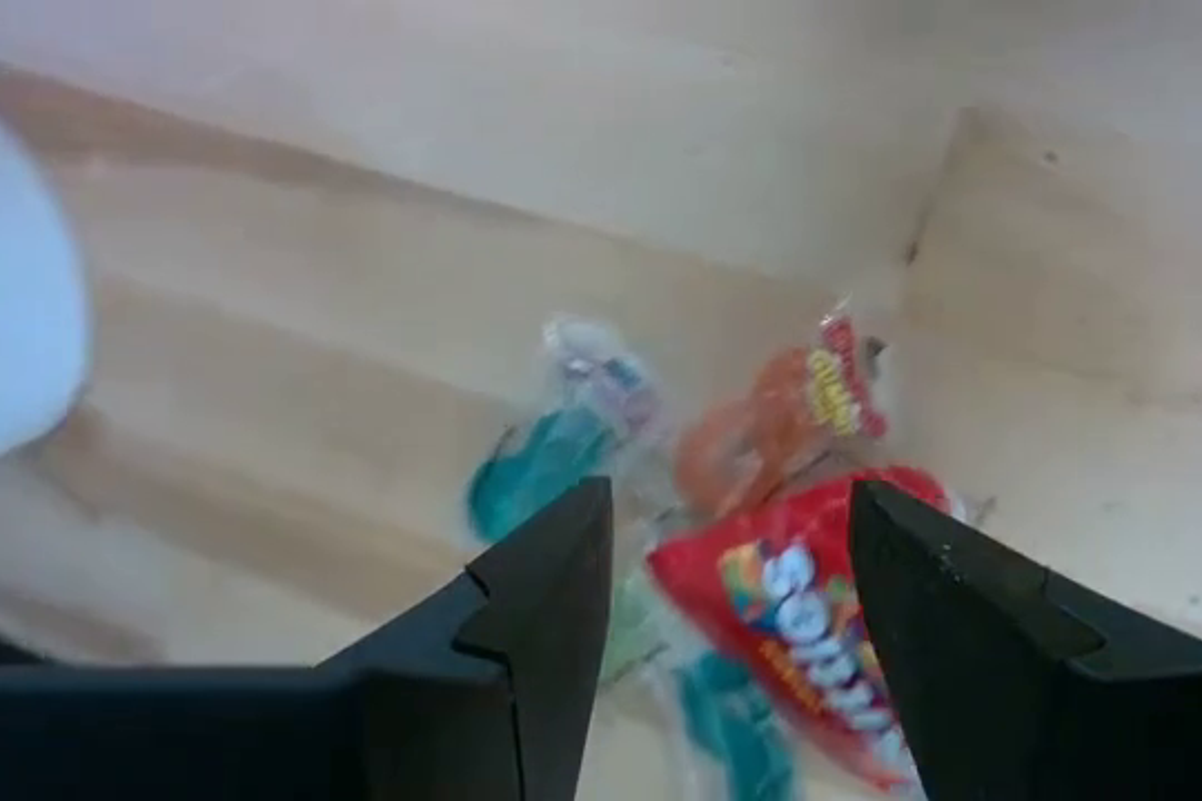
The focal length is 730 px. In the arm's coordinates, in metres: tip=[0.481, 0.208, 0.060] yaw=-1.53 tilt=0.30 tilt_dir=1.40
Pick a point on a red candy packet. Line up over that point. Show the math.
Red candy packet: pixel (757, 577)
Spot straight below the gripper: (803, 411)
Gap right in the picture ~ -0.004 m
Gap up in the picture ~ -0.029 m
Picture right, in the arm's axes = (cos(yaw), sin(yaw)) = (cos(-1.53), sin(-1.53)) = (0.041, -0.999)
Picture up, in the arm's axes = (-sin(yaw), cos(yaw)) = (0.999, 0.041)
Move = gap right * picture right + gap up * picture up = -0.004 * (0.041, -0.999) + (-0.029) * (0.999, 0.041) = (-0.029, 0.003) m
New position = tip + move = (0.481, 0.208) + (-0.029, 0.003) = (0.452, 0.211) m
Distance to move = sqrt((-0.029)**2 + 0.003**2) = 0.029 m
Lined up already (within 0.02 m)? 0.029 >= 0.02, so no
